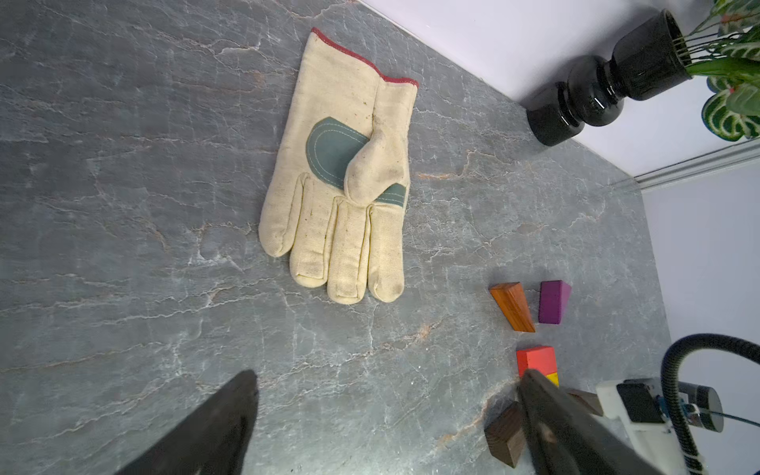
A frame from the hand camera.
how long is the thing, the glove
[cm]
24.3 cm
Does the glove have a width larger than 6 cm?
yes
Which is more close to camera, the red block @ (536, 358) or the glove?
the glove
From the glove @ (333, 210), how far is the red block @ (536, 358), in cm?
30.7 cm
